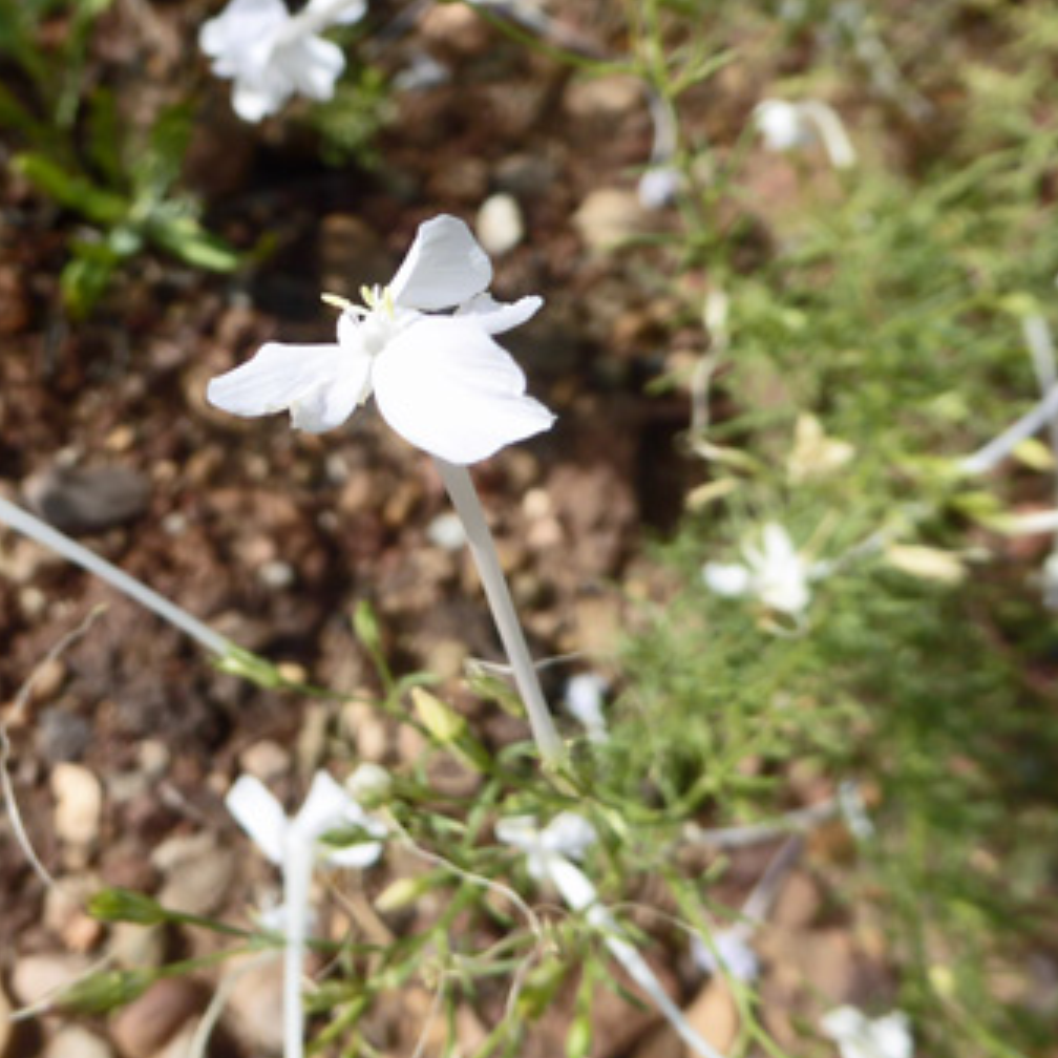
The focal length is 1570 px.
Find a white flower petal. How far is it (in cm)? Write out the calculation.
Pixel: (455, 392)
Endpoints: (382, 354), (540, 432)
Size in pixels = √((540 - 382)² + (432 - 354)²) = 176 px
True size ≈ 1.3 cm
Depth = focal length · true size / size in pixels = 1570 · 1.3 / 176 = 11.6 cm
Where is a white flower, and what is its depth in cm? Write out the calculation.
Pixel: (407, 360)
Endpoints: (209, 395), (543, 303)
Size in pixels = √((543 - 209)² + (395 - 303)²) = 346 px
True size ≈ 2.6 cm
Depth = focal length · true size / size in pixels = 1570 · 2.6 / 346 = 11.8 cm
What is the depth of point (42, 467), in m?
0.245
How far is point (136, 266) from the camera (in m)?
0.267
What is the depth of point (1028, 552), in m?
0.284
